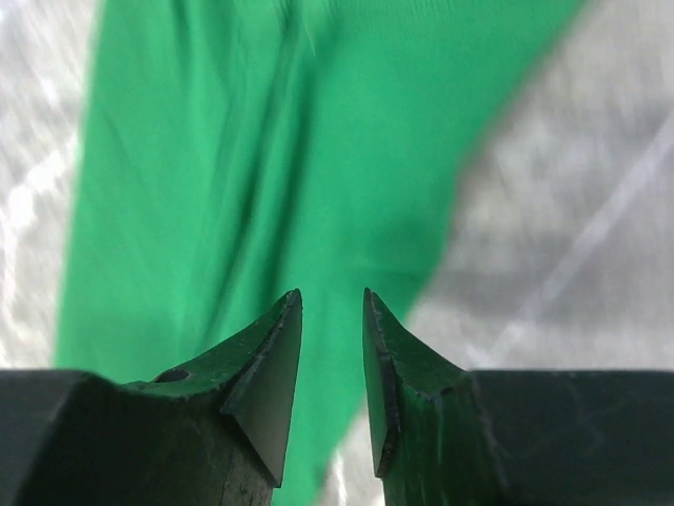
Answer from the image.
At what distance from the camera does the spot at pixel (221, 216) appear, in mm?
That's 195 millimetres.
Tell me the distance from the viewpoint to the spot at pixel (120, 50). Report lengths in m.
0.184 metres, roughly.
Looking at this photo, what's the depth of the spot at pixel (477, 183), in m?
Its depth is about 0.167 metres.
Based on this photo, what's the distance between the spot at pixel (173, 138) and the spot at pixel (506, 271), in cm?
Just about 16.0 centimetres.
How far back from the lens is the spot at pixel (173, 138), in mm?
It's 189 millimetres away.
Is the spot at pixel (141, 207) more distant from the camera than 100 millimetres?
Yes.
